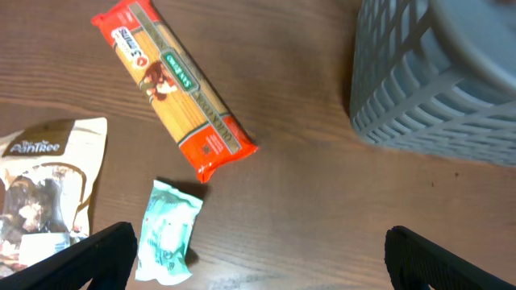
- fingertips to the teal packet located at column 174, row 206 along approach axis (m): 0.19
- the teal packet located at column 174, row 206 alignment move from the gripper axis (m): left 0.10; down 0.14
